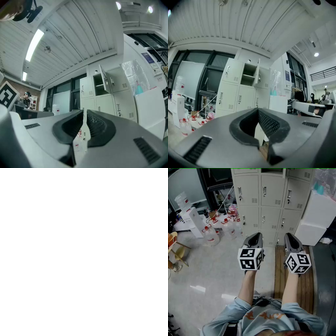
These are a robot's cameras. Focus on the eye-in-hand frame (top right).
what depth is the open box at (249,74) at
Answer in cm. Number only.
122.7
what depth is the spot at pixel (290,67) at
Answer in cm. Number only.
274.8
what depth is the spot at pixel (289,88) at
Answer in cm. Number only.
173.2
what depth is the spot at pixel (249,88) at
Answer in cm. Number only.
84.0
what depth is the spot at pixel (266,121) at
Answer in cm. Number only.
6.8
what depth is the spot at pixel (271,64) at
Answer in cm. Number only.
169.8
